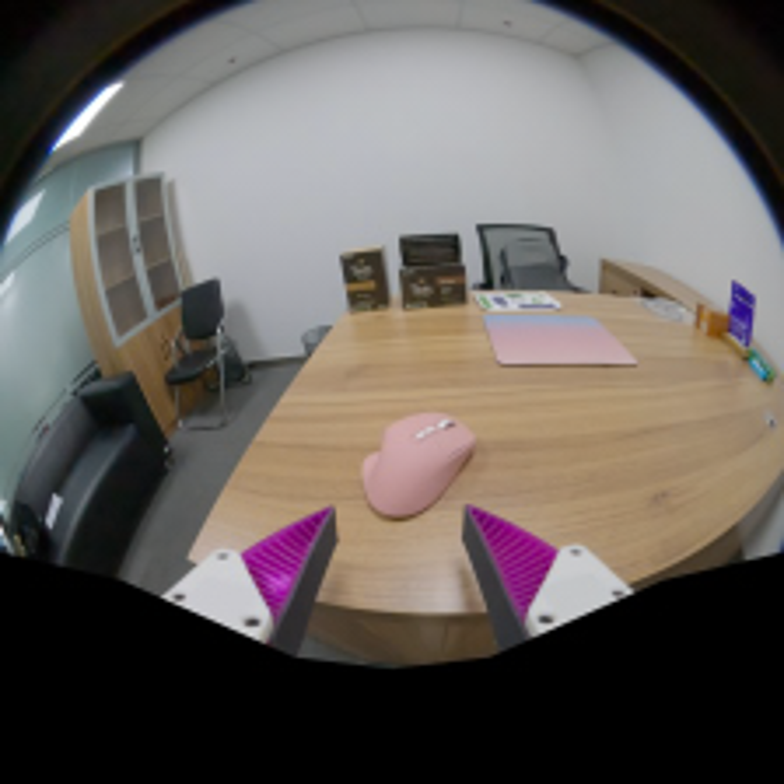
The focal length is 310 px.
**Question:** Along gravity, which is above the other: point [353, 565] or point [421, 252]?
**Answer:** Point [421, 252]

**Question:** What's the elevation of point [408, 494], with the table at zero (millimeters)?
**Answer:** 20 mm

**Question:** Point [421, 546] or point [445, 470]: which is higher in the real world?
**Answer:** Point [445, 470]

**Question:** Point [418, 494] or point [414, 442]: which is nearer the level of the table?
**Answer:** Point [418, 494]

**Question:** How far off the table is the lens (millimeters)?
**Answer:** 227 mm

